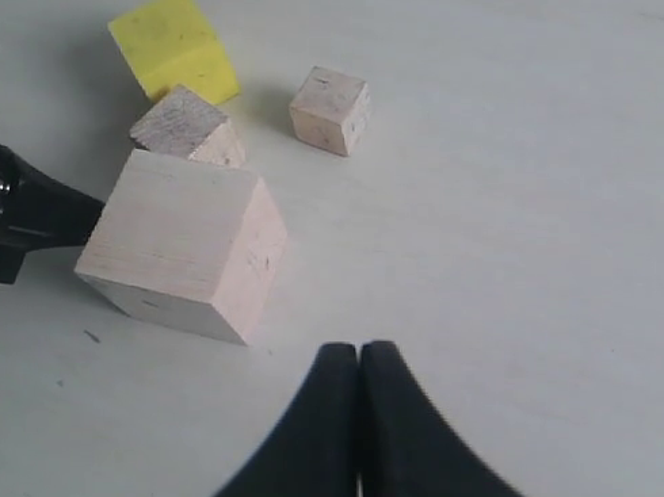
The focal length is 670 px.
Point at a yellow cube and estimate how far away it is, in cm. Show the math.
Location: (175, 44)
Endpoints: (136, 78), (217, 34)
Span in pixels = sqrt((217 - 136)^2 + (78 - 34)^2) = 92 px
Physical span: about 6.1 cm
Depth = focal length * physical span / span in pixels = 670 * 6.1 / 92 = 44.4 cm
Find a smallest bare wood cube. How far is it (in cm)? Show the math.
Location: (329, 110)
Endpoints: (317, 147), (340, 73)
Span in pixels = sqrt((340 - 317)^2 + (147 - 73)^2) = 77 px
Physical span: about 5.3 cm
Depth = focal length * physical span / span in pixels = 670 * 5.3 / 77 = 46.1 cm
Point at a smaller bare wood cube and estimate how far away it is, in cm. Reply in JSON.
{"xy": [189, 132], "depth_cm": 41.9}
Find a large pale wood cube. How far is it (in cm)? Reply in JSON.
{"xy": [186, 243], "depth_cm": 35.5}
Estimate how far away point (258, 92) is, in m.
0.504
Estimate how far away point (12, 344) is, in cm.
42.9
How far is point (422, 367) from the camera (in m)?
0.390
